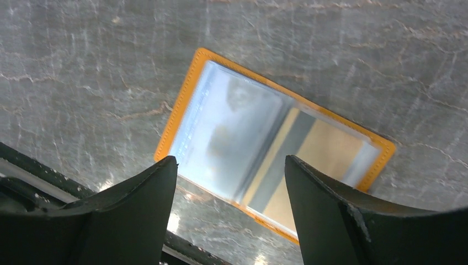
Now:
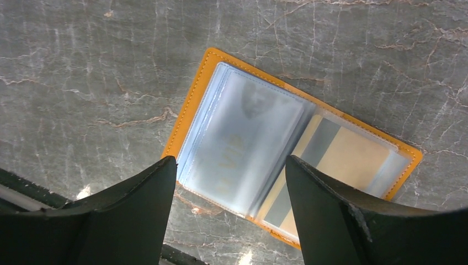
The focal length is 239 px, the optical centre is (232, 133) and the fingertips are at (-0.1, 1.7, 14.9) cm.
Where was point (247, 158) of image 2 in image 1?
[232, 147]
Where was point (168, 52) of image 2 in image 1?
[165, 53]
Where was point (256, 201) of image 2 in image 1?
[241, 188]
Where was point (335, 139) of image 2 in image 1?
[312, 130]
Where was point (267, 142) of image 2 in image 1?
[250, 133]
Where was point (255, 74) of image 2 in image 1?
[239, 72]
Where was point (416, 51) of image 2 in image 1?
[388, 49]
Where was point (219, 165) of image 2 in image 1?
[208, 154]
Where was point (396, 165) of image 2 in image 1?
[370, 157]
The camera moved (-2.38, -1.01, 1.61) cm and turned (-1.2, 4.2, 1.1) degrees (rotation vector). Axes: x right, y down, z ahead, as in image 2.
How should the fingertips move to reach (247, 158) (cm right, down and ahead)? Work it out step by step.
In image 1: (232, 147)
Lens distortion: small
Corrected for the turn = (232, 147) rotated by (1.2, -4.2, -1.1) degrees = (215, 142)
Shift in x = 215 - 247 = -32 px
Pixels from centre = 215 - 232 = -17 px
Depth = (focal length * move right - pixels from centre * move ahead) / shift = (239 * (-2.38) - (-17) * 1.61) / (-32) = (-568.82 - (-27.37)) / (-32) = -541.45 / (-32) = 16.9 cm
Right of the camera = (x - centre x) * depth / focal length = (247 - 232) * 16.9 / 239 = 1.1 cm
Down from the camera = (y - centre y) * depth / focal length = (158 - 133) * 16.9 / 239 = 1.8 cm
From the fingertips = (right, down, depth) - fingertips = (1.1, 1.8, 16.9) - (-0.1, 1.7, 14.9) = (1.2, 0.1, 2.0) cm
Would the fingertips close on that exact spot? maybe
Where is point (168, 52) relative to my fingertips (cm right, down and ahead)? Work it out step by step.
In image 1: (165, 53)
Lens distortion: small
Corrected for the turn = (165, 53) rotated by (1.2, -4.2, -1.1) degrees = (143, 47)
Shift in x = 143 - 168 = -25 px
Pixels from centre = 143 - 232 = -89 px
Depth = (focal length * move right - pixels from centre * move ahead) / shift = (239 * (-2.38) - (-89) * 1.61) / (-25) = (-568.82 - (-143.29)) / (-25) = -425.53 / (-25) = 17.0 cm
Right of the camera = (x - centre x) * depth / focal length = (168 - 232) * 17.0 / 239 = -4.6 cm
Down from the camera = (y - centre y) * depth / focal length = (52 - 133) * 17.0 / 239 = -5.8 cm
From the fingertips = (right, down, depth) - fingertips = (-4.6, -5.8, 17.0) - (-0.1, 1.7, 14.9) = (-4.5, -7.5, 2.1) cm
Would the fingertips close on that exact spot? no
